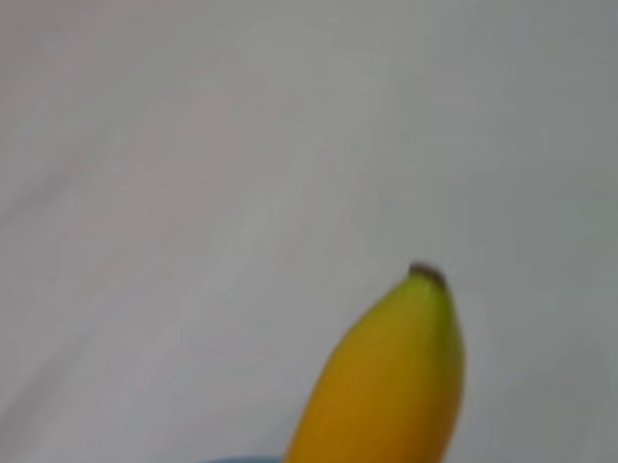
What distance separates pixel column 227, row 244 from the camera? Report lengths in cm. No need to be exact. Estimated at 44 cm.
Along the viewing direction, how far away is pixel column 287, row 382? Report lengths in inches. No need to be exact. About 15 in from the camera.
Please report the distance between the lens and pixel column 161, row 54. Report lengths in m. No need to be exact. Its depth is about 0.56 m.
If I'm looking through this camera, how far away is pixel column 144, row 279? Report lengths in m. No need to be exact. The depth is 0.44 m.
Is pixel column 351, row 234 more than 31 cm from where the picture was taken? yes
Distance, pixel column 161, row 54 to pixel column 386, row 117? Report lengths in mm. Approximately 165 mm.
